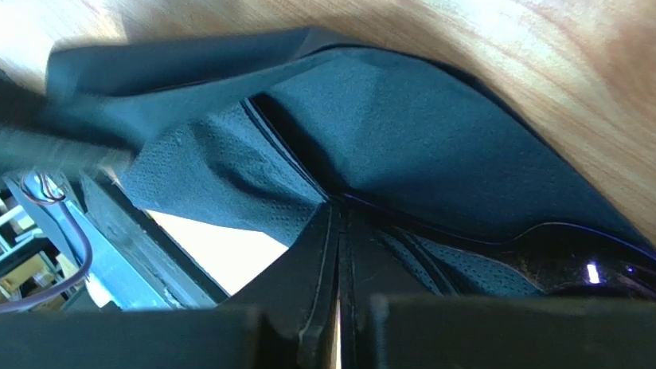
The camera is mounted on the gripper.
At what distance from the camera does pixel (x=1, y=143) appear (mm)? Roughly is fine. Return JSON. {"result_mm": 120}
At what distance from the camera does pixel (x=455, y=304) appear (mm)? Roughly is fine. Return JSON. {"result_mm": 35}
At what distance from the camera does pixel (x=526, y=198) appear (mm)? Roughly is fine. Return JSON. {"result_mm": 100}
